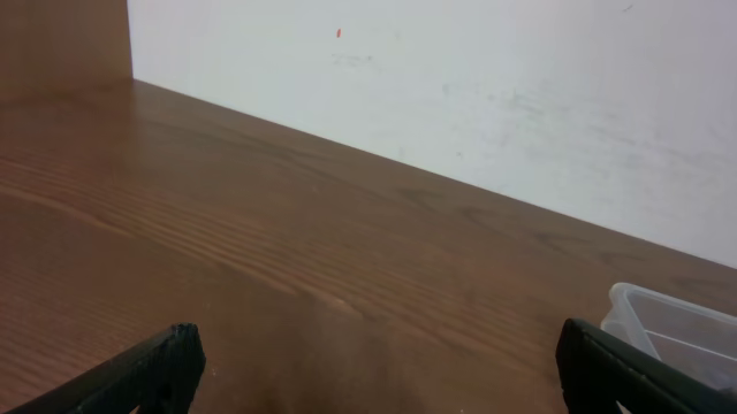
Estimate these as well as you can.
Should the jaws be shifted right to match up with the container at (682, 332)? (yes/no)
yes
Camera distance of the container at (682, 332), in cm? Round it.
Somewhere near 28 cm.
